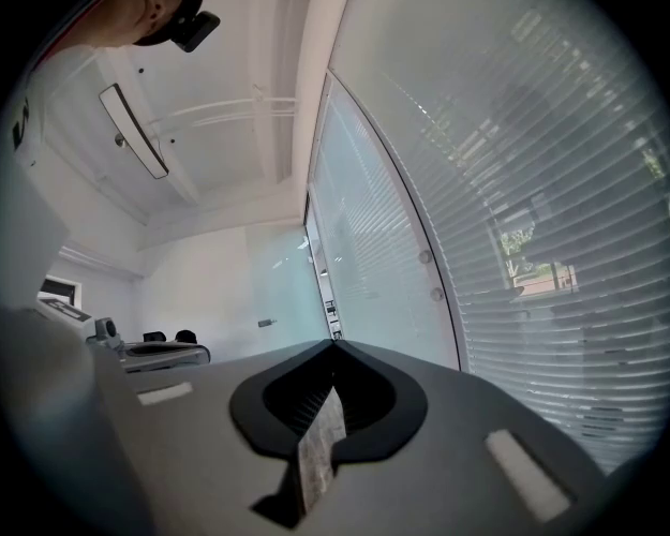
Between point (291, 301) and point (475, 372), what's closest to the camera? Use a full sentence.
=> Between point (291, 301) and point (475, 372), the lens is nearest to point (475, 372).
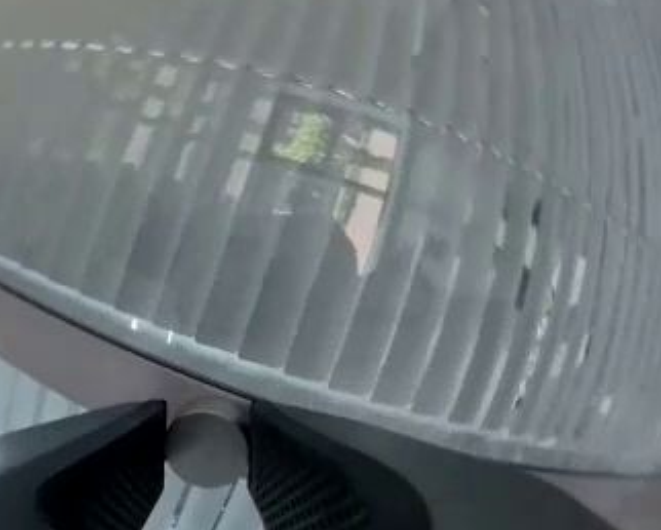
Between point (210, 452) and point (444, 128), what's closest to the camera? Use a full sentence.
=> Between point (210, 452) and point (444, 128), the lens is nearest to point (210, 452).
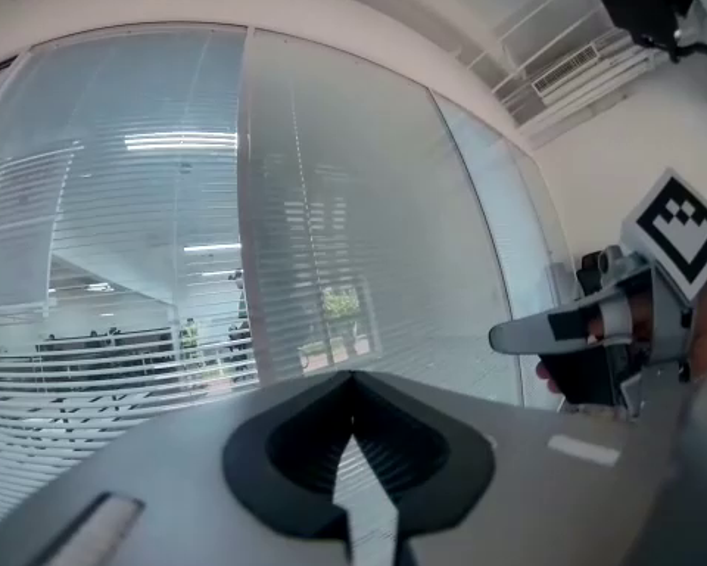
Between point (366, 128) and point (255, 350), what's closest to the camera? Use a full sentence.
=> Between point (366, 128) and point (255, 350), the lens is nearest to point (255, 350).
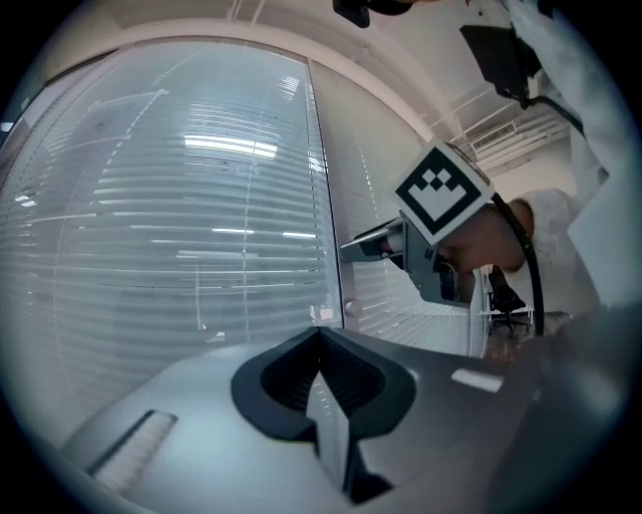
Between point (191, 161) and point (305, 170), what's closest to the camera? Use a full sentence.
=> Between point (191, 161) and point (305, 170), the lens is nearest to point (191, 161).
